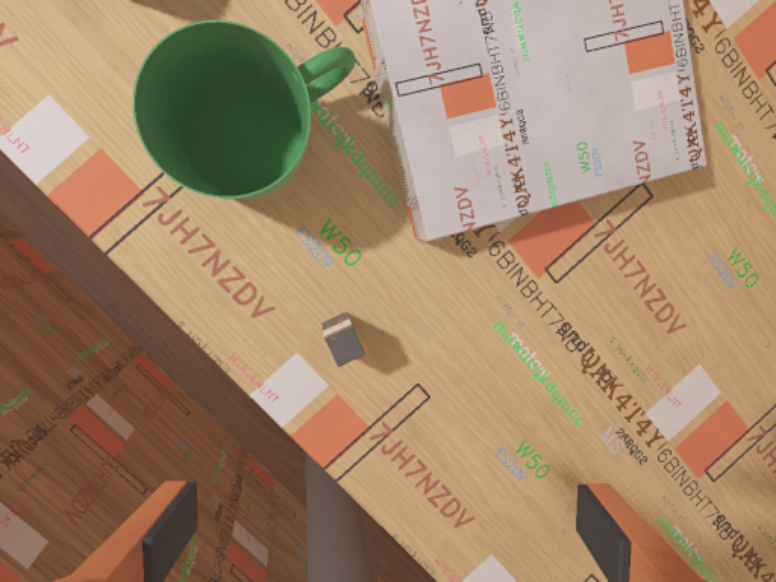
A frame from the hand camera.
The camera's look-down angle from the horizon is 78 deg.
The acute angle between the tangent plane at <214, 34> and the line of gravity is 0 deg.
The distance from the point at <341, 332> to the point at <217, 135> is 149 millimeters.
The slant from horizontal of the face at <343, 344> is 0 deg.
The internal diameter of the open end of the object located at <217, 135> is 80 millimeters.
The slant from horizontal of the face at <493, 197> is 0 deg.
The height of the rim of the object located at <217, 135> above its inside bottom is 95 millimeters.
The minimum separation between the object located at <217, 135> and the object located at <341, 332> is 92 millimeters.
